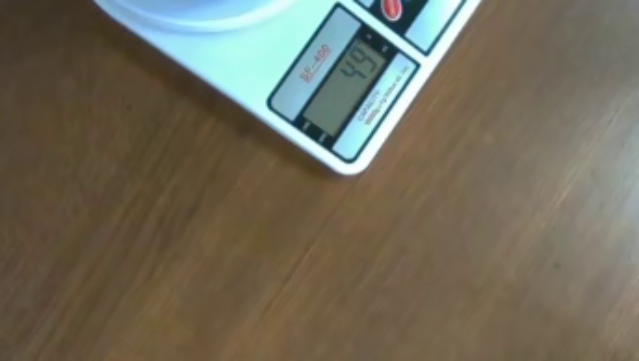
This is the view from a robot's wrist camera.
distance from camera to the surface at (x=630, y=294) - 33 centimetres
the surface at (x=335, y=240) observed depth - 34 centimetres
the surface at (x=582, y=240) ↔ the surface at (x=370, y=127) distance - 14 centimetres
depth to the surface at (x=262, y=86) - 32 centimetres
distance the surface at (x=430, y=13) to the surface at (x=262, y=86) - 10 centimetres
the surface at (x=370, y=127) camera depth - 33 centimetres
Euclidean distance the surface at (x=335, y=240) to the surface at (x=630, y=294) - 18 centimetres
the surface at (x=277, y=168) depth - 34 centimetres
